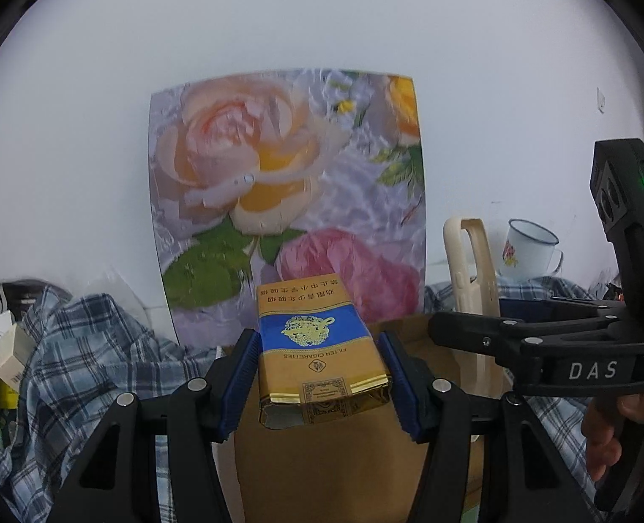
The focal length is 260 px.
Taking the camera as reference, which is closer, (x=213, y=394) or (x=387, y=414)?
(x=213, y=394)

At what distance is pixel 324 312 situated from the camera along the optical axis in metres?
0.129

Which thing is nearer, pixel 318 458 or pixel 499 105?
pixel 318 458

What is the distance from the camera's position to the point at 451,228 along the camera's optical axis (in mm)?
121

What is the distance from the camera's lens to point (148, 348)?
0.230 metres

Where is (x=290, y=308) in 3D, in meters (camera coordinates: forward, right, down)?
(0.131, -0.016, 0.024)

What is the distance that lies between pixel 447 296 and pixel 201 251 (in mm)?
305

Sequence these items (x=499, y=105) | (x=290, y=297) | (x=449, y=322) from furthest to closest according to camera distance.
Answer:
(x=499, y=105), (x=290, y=297), (x=449, y=322)

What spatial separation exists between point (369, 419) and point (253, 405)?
0.332 ft

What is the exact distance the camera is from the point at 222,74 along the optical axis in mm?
227

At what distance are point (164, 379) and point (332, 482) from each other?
6.75 inches

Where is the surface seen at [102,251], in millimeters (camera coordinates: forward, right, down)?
(277, -318, -17)

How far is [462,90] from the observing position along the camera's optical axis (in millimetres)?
301

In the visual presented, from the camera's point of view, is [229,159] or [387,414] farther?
[229,159]

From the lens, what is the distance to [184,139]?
0.216 m

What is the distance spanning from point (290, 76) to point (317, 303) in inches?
9.19

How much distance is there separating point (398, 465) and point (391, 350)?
0.138m

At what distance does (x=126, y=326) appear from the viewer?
232 mm

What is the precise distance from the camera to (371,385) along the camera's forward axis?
0.089 m

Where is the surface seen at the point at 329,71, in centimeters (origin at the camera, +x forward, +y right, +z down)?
(22.5, 0.8, -20.4)

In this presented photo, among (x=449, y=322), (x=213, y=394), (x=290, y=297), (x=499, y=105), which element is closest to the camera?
(x=213, y=394)

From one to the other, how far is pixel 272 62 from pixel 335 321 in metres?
0.293

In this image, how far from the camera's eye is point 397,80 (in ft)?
0.776
